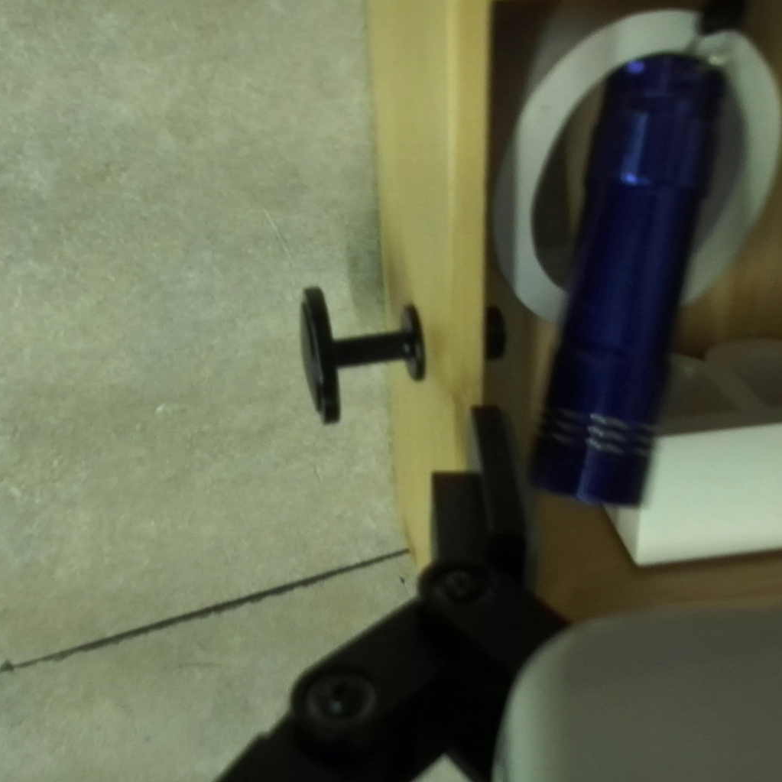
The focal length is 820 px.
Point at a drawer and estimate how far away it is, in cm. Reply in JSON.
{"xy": [434, 168], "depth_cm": 14.2}
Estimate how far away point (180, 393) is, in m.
0.217
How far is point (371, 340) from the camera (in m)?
0.175
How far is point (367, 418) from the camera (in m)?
0.236
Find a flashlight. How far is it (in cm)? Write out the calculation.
Pixel: (636, 276)
Endpoints: (586, 502), (671, 53)
Apparent span = sqrt((671 - 586)^2 + (502 - 53)^2) = 457 px
Actual span: about 8.6 cm
Depth = focal length * actual span / apparent span = 820 * 8.6 / 457 = 15.4 cm
